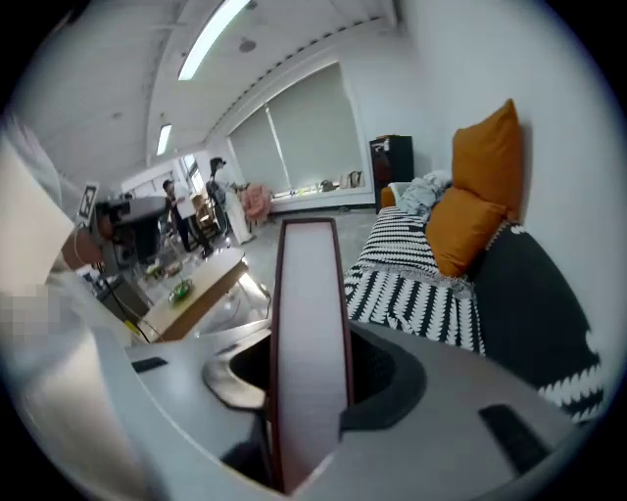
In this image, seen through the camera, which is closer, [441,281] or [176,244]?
[441,281]

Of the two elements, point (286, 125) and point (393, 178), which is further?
point (286, 125)

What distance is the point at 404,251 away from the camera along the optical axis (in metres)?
0.686

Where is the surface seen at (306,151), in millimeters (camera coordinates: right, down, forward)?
(-145, -1808, 2475)

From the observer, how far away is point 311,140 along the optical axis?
2.313 metres

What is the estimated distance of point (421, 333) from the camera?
0.338 meters

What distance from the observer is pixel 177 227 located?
2326mm

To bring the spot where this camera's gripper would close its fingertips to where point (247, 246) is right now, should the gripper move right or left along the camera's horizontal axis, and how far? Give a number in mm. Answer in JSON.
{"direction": "left", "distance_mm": 1125}

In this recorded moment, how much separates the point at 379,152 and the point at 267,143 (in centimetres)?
246.4

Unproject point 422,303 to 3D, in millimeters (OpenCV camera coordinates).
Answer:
(370, 193, 414)

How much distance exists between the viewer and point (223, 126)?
2.780m

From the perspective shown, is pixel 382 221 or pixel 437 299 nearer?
pixel 437 299

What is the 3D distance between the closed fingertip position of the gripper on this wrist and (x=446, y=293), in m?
0.569

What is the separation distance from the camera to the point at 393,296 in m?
0.476

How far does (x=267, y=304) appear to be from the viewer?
1161 millimetres

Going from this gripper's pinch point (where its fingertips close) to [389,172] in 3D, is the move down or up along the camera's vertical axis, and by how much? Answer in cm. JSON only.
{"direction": "up", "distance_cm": 92.0}

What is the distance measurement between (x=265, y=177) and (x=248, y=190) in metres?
0.718

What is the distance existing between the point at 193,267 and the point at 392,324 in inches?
120.19

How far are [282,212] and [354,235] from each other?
2.171 m

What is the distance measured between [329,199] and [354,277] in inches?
88.10

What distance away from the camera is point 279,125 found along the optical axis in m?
2.409

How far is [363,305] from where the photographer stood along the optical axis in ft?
1.637

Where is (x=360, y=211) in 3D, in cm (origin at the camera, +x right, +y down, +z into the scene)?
(76.4, -58.5, 233.7)

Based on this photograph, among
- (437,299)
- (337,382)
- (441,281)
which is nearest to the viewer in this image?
(337,382)

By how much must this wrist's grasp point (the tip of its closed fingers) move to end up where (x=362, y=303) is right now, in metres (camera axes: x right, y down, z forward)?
(0.189, 0.158, 0.402)

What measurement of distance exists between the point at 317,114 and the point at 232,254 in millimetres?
2577

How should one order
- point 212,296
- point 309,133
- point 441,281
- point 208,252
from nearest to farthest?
point 441,281, point 212,296, point 309,133, point 208,252
